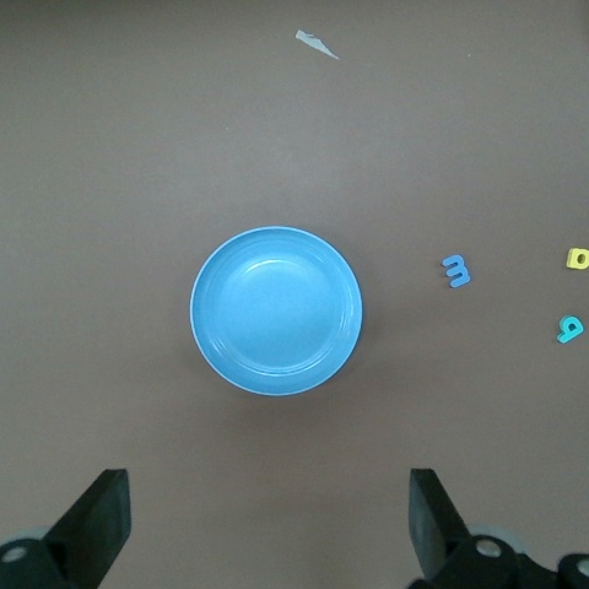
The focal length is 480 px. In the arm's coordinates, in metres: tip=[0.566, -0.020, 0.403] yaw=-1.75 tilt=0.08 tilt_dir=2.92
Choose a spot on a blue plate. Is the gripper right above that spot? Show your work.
Blue plate: pixel (276, 301)
Spot straight below the gripper: (293, 296)
Error right in the picture: about -0.020 m
Error up in the picture: about -0.005 m
Picture right, in the arm's axes = (cos(yaw), sin(yaw)) = (cos(-1.75), sin(-1.75)) = (-0.178, -0.984)
Picture up, in the arm's axes = (-sin(yaw), cos(yaw)) = (0.984, -0.178)
Move = error right * picture right + error up * picture up = -0.020 * (-0.178, -0.984) + (-0.005) * (0.984, -0.178) = (-0.001, 0.021) m
Goal = tip + move = (0.566, -0.020) + (-0.001, 0.021) = (0.565, 0.001) m
Distance to move = sqrt((-0.001)^2 + 0.021^2) = 0.021 m
Lined up (within 0.02 m)? 0.021 >= 0.02, so no
